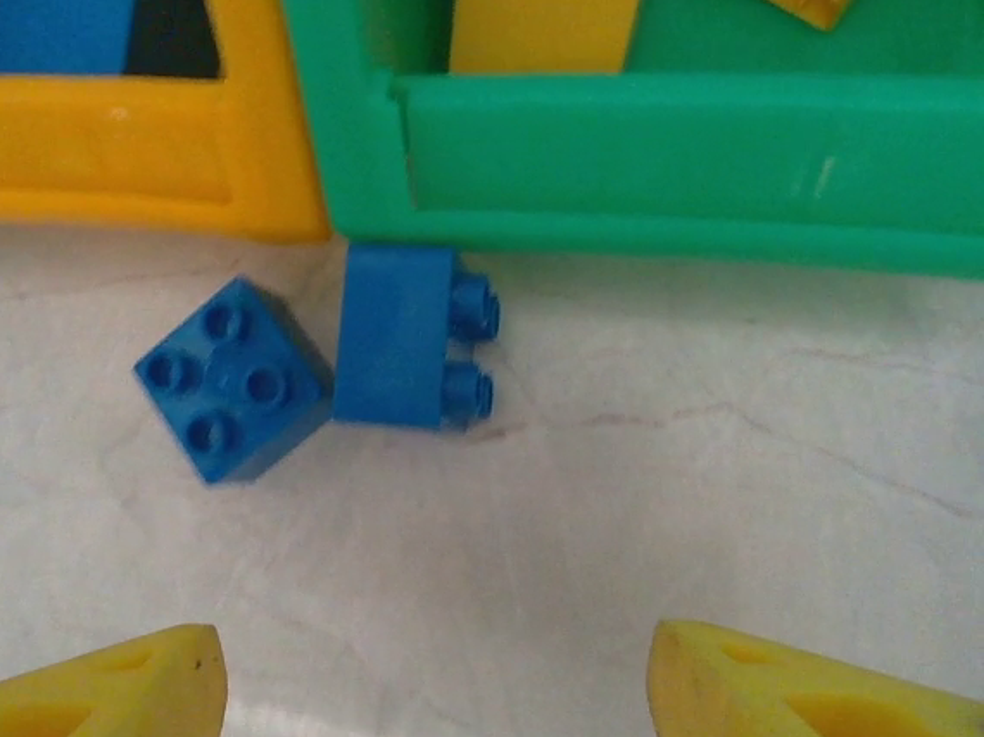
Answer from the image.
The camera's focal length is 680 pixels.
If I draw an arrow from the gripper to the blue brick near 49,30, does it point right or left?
Left
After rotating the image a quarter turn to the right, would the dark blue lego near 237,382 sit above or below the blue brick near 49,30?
Below
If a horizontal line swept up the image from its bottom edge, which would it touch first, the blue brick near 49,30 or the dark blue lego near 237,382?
The dark blue lego
